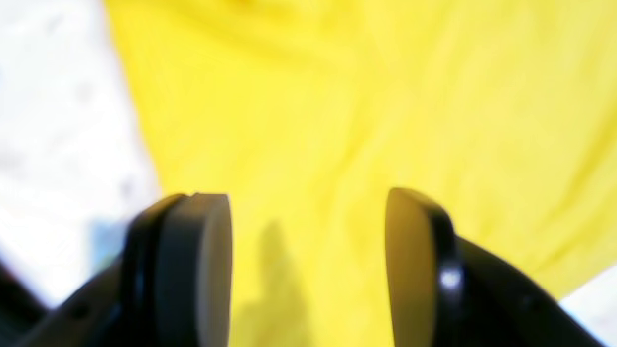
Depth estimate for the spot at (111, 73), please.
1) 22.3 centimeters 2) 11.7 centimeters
1
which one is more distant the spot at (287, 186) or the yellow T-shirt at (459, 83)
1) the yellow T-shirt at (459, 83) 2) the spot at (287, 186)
1
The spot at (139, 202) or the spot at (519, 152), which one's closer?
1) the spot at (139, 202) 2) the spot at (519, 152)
1
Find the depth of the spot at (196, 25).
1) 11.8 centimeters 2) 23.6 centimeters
2
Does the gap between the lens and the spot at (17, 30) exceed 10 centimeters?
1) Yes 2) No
1
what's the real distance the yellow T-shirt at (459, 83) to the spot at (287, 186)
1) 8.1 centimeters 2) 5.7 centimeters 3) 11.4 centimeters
3
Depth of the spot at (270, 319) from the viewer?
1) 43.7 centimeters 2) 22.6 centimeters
2
